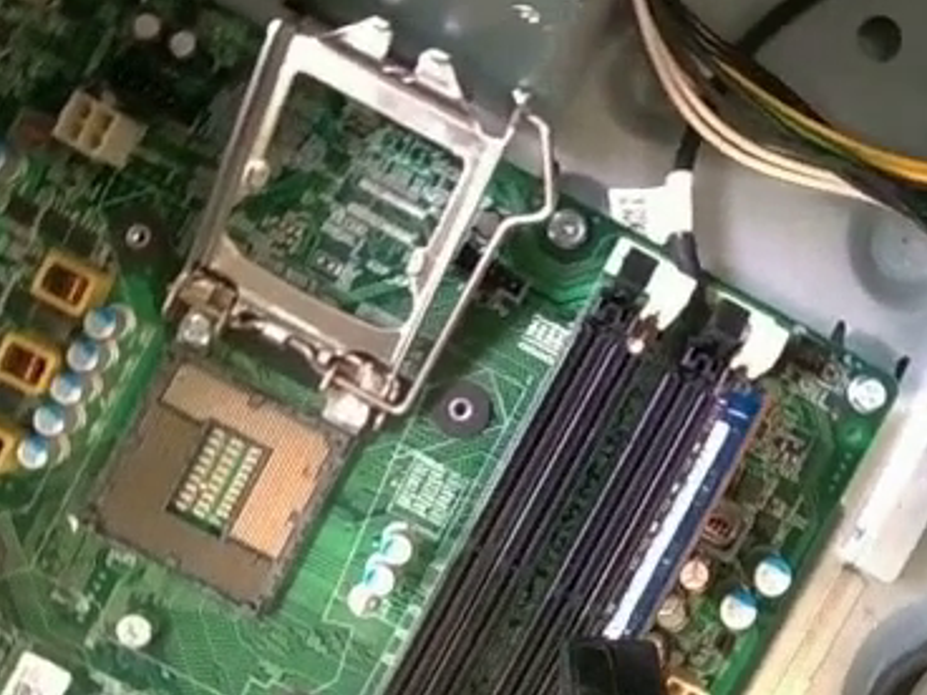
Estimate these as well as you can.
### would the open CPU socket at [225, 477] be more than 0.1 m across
Nope

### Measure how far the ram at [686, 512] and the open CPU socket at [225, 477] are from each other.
They're about 0.095 m apart.

